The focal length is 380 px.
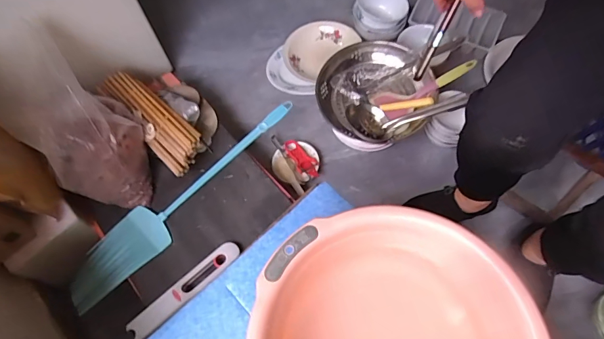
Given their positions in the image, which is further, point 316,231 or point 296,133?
point 296,133

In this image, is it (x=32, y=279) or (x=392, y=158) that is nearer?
(x=32, y=279)

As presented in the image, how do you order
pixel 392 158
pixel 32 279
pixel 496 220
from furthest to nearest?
pixel 392 158 → pixel 496 220 → pixel 32 279

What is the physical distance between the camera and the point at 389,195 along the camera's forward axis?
3.009 feet

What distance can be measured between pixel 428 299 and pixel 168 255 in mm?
512

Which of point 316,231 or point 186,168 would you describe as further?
point 186,168

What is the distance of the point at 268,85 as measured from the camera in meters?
1.13

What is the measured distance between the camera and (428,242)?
52.6 centimetres

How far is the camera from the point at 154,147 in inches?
33.44

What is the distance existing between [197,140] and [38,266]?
400 millimetres

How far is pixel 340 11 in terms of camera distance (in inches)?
49.35

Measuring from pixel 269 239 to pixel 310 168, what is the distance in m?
0.36

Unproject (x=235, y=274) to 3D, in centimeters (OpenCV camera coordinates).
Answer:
(-10.2, 16.1, 59.4)

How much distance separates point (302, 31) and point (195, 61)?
34.7 centimetres

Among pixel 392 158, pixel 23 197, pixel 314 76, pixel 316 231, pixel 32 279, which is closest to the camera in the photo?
pixel 316 231

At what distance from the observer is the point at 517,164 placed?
0.53 meters

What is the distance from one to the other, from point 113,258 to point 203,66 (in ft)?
2.05

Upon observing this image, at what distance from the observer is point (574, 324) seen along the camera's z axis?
81.6 centimetres

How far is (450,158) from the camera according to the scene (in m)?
0.95

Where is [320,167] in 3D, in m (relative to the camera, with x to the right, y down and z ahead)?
(0.046, -0.005, 0.972)

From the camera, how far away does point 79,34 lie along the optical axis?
1.04m

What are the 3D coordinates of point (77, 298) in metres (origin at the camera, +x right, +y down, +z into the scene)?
(-0.452, 0.260, 0.782)

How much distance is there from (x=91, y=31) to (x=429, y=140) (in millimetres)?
960
